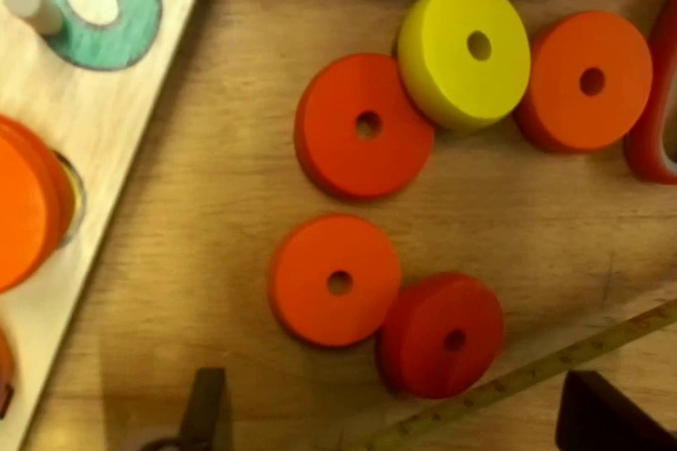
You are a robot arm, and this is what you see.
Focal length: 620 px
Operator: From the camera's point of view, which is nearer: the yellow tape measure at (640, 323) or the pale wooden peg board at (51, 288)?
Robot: The pale wooden peg board is closest.
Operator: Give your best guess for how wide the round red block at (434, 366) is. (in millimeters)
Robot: My estimate is 33mm.
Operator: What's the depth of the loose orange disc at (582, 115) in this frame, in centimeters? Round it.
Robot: 17cm or so.
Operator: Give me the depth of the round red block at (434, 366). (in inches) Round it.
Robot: Roughly 7in from the viewpoint.
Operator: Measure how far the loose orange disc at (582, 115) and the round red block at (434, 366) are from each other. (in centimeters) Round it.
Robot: The distance is about 8cm.
